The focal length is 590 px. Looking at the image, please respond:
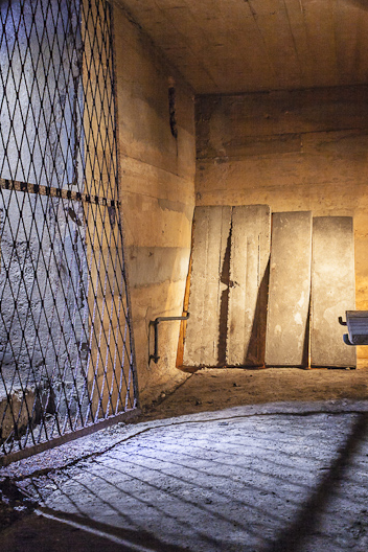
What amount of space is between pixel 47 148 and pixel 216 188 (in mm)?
3045

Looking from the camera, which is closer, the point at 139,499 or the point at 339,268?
the point at 139,499

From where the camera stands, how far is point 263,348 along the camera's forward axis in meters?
6.11

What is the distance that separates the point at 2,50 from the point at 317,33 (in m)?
2.57

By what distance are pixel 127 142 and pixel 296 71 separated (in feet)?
7.42

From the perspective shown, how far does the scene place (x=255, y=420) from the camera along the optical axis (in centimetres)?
394

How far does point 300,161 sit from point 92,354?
11.9 ft

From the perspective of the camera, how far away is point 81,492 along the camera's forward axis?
2.76 m

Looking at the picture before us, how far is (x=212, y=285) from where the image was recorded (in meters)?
6.37

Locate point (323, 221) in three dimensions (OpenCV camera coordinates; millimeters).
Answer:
(1504, -593, 6380)

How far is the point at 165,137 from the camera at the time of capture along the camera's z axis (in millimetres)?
5680

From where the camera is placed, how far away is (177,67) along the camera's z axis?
583 cm

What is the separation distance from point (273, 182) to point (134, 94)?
233 centimetres

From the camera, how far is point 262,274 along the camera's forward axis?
629cm

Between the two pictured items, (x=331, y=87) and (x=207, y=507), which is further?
(x=331, y=87)

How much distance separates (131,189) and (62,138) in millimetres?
890

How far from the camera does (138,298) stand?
497 cm

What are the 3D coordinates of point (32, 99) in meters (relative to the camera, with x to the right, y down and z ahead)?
(-1.05, -1.23, 4.08)

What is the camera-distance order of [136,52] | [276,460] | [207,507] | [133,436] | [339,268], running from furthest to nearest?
[339,268]
[136,52]
[133,436]
[276,460]
[207,507]

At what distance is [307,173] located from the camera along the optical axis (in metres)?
6.52

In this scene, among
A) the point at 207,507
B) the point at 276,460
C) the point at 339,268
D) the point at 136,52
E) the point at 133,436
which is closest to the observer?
the point at 207,507

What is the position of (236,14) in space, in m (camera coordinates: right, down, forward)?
(0.41, -2.03, 4.52)

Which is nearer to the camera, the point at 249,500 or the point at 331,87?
the point at 249,500
